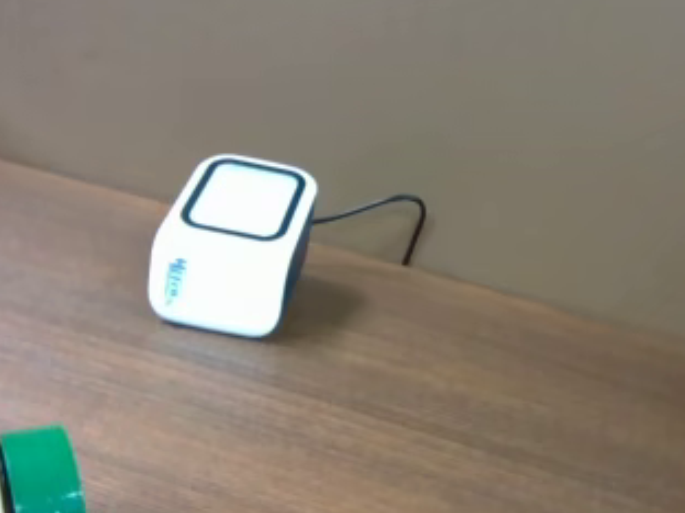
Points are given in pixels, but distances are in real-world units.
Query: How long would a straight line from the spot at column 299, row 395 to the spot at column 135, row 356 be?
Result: The spot at column 299, row 395 and the spot at column 135, row 356 are 10.3cm apart.
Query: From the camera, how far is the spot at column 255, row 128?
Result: The camera is separated from the spot at column 255, row 128 by 64.2cm.
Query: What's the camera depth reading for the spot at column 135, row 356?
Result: The estimated depth of the spot at column 135, row 356 from the camera is 45.7cm.
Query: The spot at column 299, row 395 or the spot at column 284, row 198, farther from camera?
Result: Between the spot at column 299, row 395 and the spot at column 284, row 198, the more distant from the lens is the spot at column 284, row 198.
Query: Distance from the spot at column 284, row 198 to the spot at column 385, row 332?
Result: The direct distance between the spot at column 385, row 332 and the spot at column 284, row 198 works out to 11.9cm.
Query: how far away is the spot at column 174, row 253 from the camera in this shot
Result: Along the camera's viewing axis, the spot at column 174, row 253 is 48.2cm out.
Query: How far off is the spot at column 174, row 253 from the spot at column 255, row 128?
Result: A straight line from the spot at column 255, row 128 to the spot at column 174, row 253 would be 19.5cm long.
